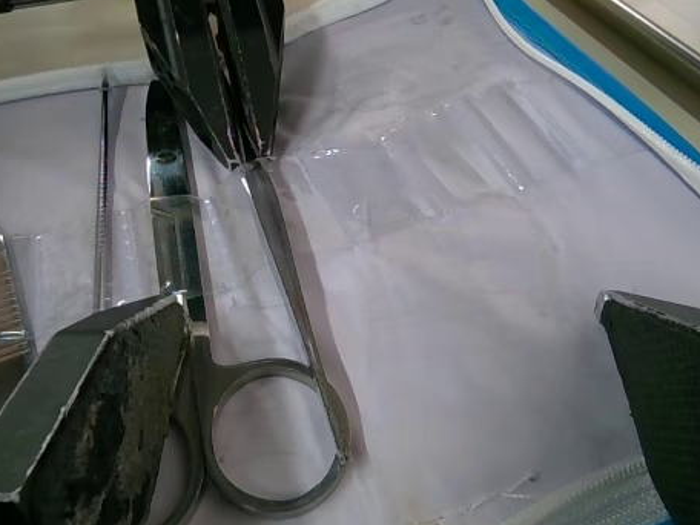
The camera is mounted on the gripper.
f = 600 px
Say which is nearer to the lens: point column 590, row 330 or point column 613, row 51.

Point column 590, row 330

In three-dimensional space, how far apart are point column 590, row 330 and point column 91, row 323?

7.9 centimeters

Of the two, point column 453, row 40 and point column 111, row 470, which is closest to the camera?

Point column 111, row 470

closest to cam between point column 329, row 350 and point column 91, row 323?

Point column 91, row 323

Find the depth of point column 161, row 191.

13.0 centimeters

